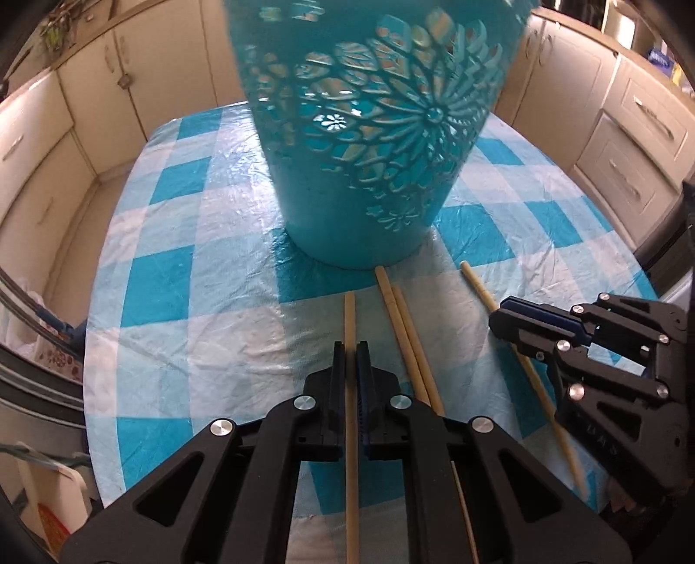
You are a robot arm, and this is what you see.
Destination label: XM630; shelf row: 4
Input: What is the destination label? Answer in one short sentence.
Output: The destination label is XM630.
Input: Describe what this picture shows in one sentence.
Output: A black gripper holds a thin wooden stick over a checked table with more sticks and a teal container with a cut-out flower pattern, with another black gripper at the right and kitchen cabinets behind.
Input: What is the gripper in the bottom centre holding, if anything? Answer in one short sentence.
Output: It is holding a thin wooden stick between its jaws.
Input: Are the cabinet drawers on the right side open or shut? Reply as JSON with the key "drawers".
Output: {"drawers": "shut"}
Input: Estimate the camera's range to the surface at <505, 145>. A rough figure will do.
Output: ~257 millimetres.
